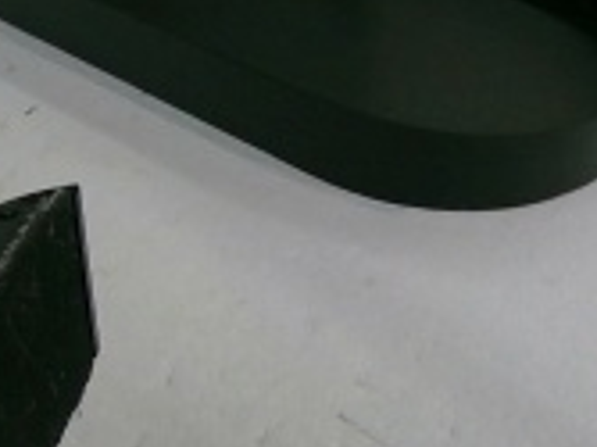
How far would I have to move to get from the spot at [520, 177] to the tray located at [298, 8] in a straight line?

0.124 meters

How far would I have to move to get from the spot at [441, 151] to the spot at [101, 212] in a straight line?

0.098 meters

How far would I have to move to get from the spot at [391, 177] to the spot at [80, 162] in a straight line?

0.096 meters

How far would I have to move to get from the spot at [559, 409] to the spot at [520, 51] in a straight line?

0.150 meters

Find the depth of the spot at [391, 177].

0.226 meters

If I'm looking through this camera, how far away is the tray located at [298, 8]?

0.304 meters

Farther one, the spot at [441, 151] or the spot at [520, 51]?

The spot at [520, 51]

